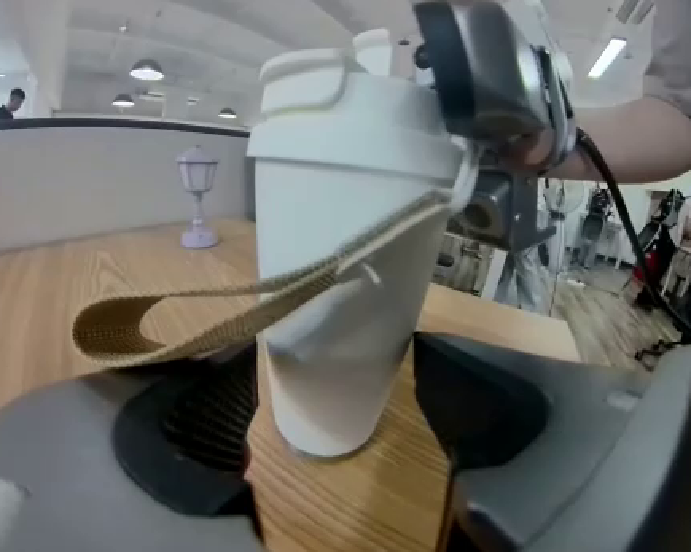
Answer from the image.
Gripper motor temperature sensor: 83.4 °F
**Question:** depth of the spot at (518, 199)
**Answer:** 11.5 cm

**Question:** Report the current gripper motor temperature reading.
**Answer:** The gripper motor temperature reads 83.4 °F.

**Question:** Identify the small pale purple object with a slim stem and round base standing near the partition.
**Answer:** It is a small decorative lamp shaped like an old-fashioned street lantern.

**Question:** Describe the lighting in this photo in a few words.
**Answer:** Bright indoor lighting.

**Question:** Order the woven strap near (155, 322) and the spot at (339, 328) by distance to the camera: which is closest?
**Answer:** the spot at (339, 328)

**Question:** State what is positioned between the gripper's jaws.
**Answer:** A white tapered cup with a lid and a tan strap is between the gripper's jaws.

**Question:** I want to know how far the woven strap near (155, 322) is from the spot at (518, 199).
**Answer:** 33.6 cm

